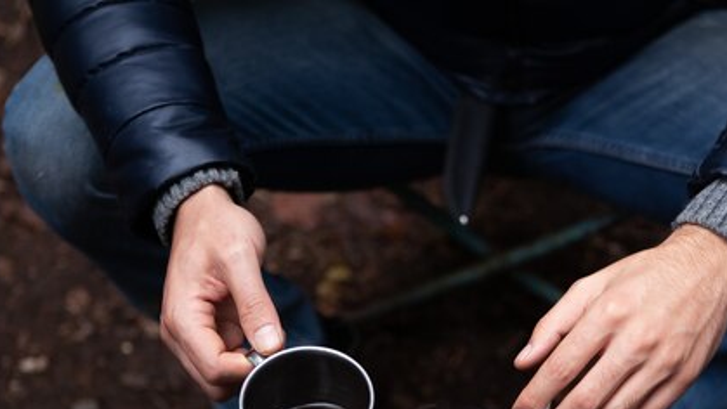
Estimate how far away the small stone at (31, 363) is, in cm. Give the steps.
Edge pixels: (17, 365), (48, 363)
Real span ~ 8.4 cm
Apparent span = sqrt((48 - 17)**2 + (365 - 363)**2) = 31 px
Focal length ~ 1150 px
Distance = focal length * real span / apparent span = 1150 * 8.4 / 31 = 311.6 cm
